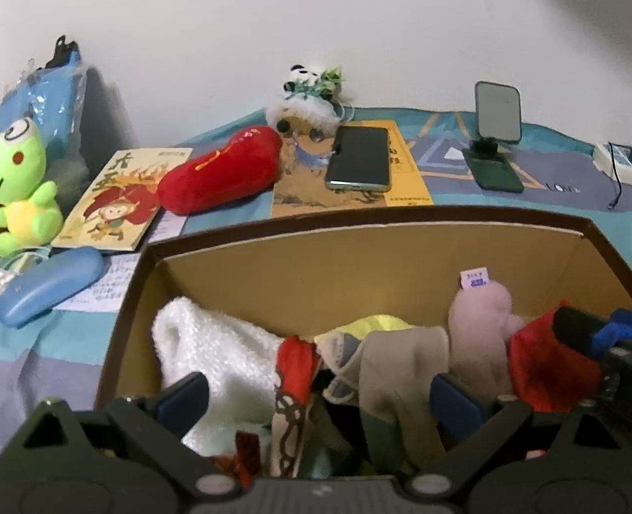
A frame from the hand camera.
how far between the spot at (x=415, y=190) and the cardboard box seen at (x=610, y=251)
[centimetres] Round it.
24 centimetres

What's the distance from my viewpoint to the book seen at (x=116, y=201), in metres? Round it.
0.42 metres

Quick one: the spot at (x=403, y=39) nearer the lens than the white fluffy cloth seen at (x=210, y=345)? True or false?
false

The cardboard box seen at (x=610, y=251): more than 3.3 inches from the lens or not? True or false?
true

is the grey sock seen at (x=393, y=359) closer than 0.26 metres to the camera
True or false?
true

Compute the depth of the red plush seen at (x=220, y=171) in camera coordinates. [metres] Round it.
0.39 metres

